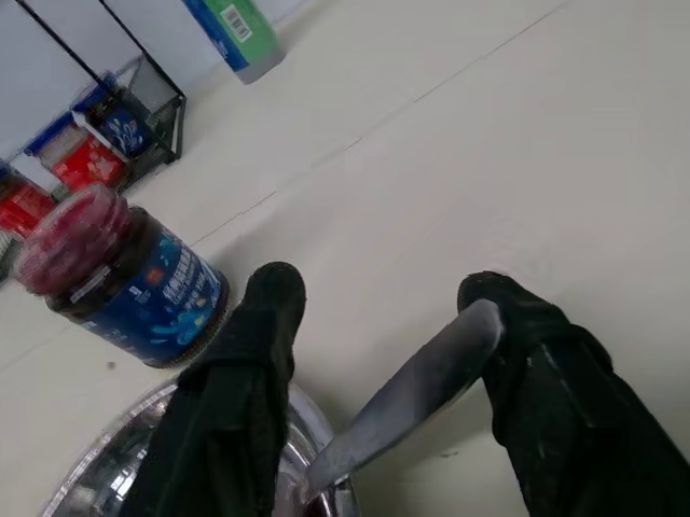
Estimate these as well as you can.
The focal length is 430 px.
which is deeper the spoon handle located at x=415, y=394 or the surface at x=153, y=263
surface at x=153, y=263

